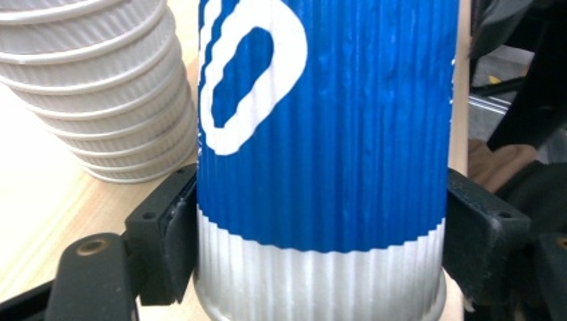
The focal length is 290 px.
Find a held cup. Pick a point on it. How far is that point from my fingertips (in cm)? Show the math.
Where the fingertips would meet: pixel (308, 179), depth ≈ 11.4 cm
Held cup: pixel (321, 154), depth ≈ 5.2 cm
Forward = object depth - fingertip depth = 5.2 - 11.4 = -6.2 cm
Right of the fingertips ≈ -0.3 cm
Down from the fingertips ≈ -0.9 cm
Straight-line distance = √(forward² + right² + down²) = √((-6.2)² + (-0.3)² + (-0.9)²) = 6.3 cm
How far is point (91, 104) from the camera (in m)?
0.120
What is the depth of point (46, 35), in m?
0.093
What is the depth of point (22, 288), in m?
0.142
